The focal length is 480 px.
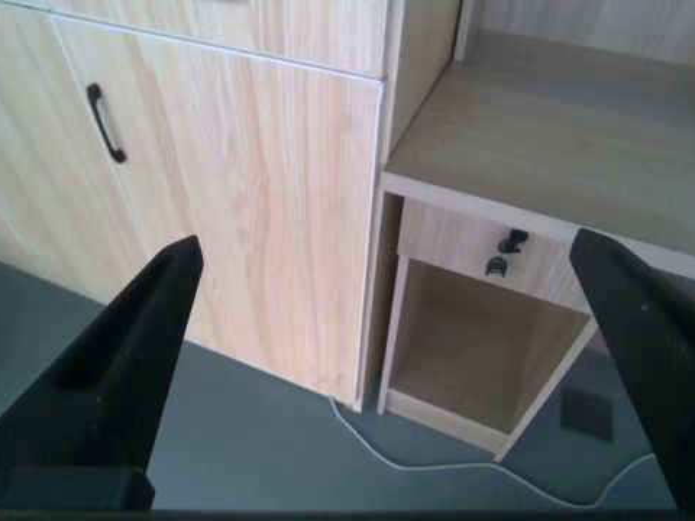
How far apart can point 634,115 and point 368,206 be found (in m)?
0.384

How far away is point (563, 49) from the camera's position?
2.477ft

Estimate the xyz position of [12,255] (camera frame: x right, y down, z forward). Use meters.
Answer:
(-0.849, -0.013, 1.176)

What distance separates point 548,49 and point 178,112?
0.569 meters

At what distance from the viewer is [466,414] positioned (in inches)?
36.73

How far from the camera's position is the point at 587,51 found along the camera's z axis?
0.756m

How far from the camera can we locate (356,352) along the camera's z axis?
32.89 inches

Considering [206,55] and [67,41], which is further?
[67,41]

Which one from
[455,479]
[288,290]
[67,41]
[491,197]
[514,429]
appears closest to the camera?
[491,197]

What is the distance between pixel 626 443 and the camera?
1019mm

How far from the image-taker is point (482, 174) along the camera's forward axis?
55.1 cm

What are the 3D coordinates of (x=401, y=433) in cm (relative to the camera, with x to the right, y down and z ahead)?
(11.7, 38.0, 102.4)

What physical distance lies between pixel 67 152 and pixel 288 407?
67.1cm

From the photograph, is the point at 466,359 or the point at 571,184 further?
the point at 466,359

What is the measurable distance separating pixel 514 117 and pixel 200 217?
0.477 meters

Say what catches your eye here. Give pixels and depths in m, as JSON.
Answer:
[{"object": "cabinet doors", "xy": [239, 188], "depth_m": 0.657}]

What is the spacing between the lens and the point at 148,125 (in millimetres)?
638

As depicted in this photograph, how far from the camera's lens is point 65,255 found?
1.040m
